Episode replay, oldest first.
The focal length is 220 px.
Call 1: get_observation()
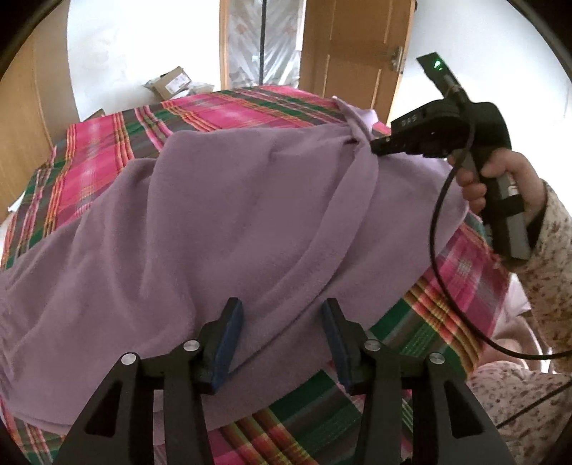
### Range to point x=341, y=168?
About 199 millimetres.

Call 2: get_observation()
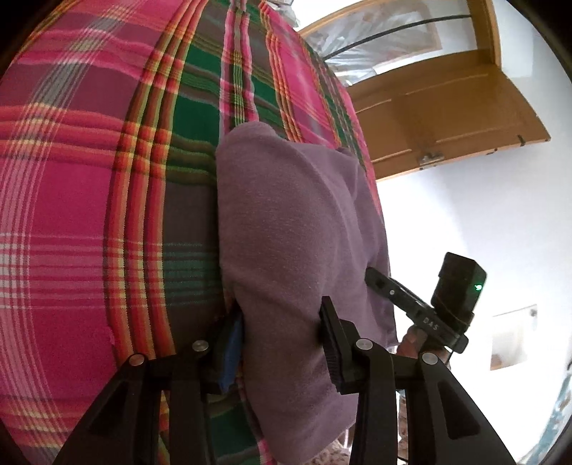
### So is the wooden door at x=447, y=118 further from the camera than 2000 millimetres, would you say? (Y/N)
N

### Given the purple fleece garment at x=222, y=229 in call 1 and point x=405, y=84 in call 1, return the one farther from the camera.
Point x=405, y=84 in call 1, by depth.

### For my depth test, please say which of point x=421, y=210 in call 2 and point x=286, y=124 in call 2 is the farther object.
Looks like point x=421, y=210 in call 2.

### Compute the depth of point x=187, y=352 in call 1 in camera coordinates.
The depth is 70 millimetres.

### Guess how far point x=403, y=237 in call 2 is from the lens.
Roughly 1442 millimetres from the viewpoint.

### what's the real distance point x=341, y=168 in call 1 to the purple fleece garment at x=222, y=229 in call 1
About 131 millimetres, straight-line.

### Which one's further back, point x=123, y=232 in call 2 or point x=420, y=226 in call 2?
Point x=420, y=226 in call 2 lies farther out.

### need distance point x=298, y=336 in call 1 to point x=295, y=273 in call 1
Approximately 37 millimetres.

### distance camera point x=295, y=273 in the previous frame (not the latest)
About 129 millimetres from the camera.

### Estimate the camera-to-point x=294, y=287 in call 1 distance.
About 125 millimetres from the camera.

